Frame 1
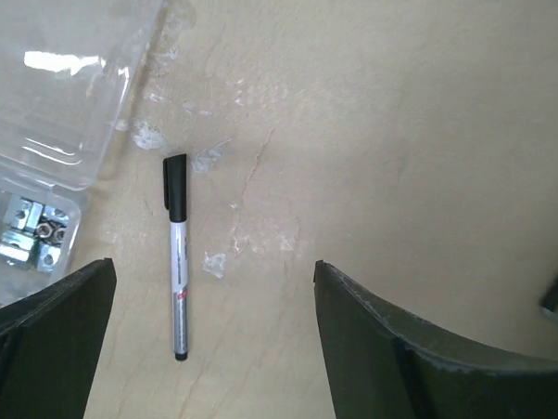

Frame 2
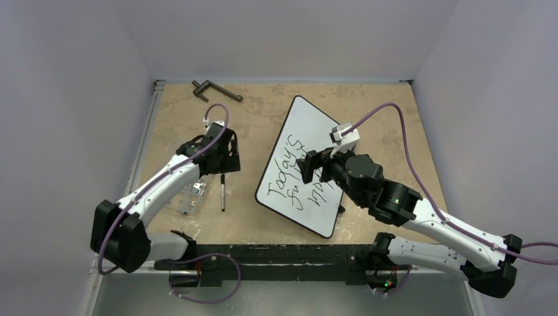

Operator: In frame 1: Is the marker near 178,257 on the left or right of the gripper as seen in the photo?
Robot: Left
